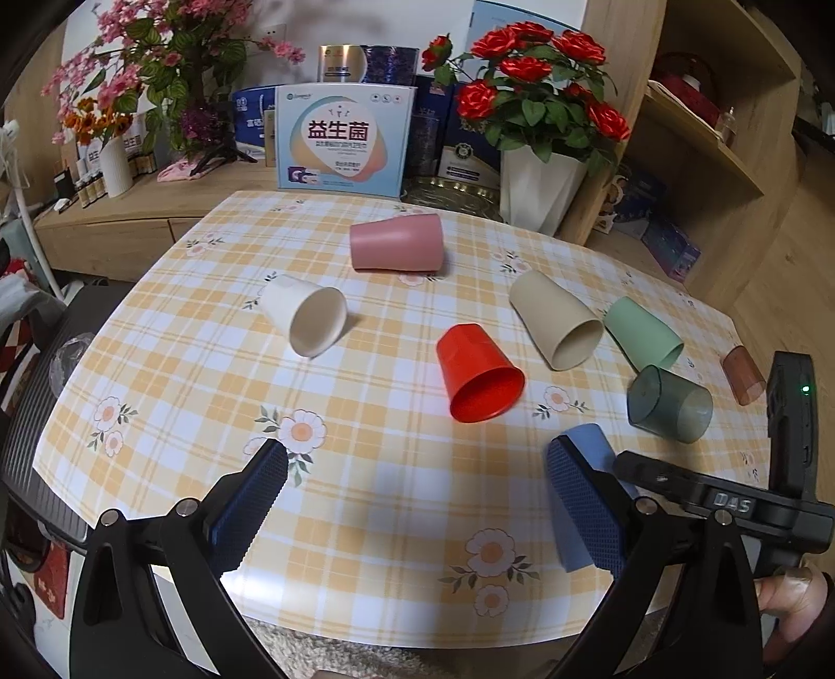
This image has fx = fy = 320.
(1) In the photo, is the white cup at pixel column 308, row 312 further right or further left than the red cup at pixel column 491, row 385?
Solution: left
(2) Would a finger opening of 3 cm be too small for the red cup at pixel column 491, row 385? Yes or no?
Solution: yes
